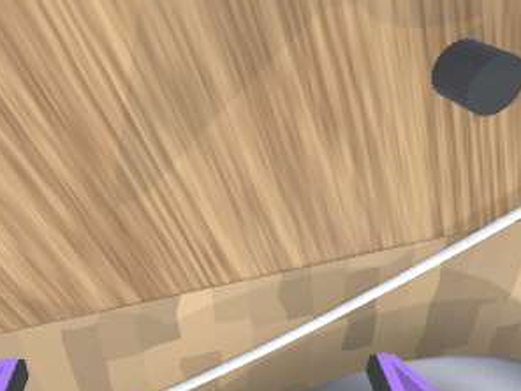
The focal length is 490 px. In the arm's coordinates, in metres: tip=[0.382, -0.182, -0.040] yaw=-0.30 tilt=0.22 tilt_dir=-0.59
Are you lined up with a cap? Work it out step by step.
Cap: at (479, 76)
Where the gripper would land: (167, 253)
Gap right in the image ≈ 0.082 m
Gap up in the image ≈ 0.057 m
Image right, in the arm's axes = (cos(yaw), sin(yaw)) = (cos(-0.30), sin(-0.30)) = (0.955, -0.296)
Image up, in the arm's axes = (-sin(yaw), cos(yaw)) = (0.296, 0.955)
Move = gap right · image right + gap up · image up = 0.082 · (0.955, -0.296) + 0.057 · (0.296, 0.955) = (0.095, 0.030) m
New position = tip + move = (0.382, -0.182) + (0.095, 0.030) = (0.477, -0.152) m
Length of the move = √(0.095² + 0.030²) = 0.100 m
Lined up (within 0.02 m)? 0.100 ≥ 0.02, so no
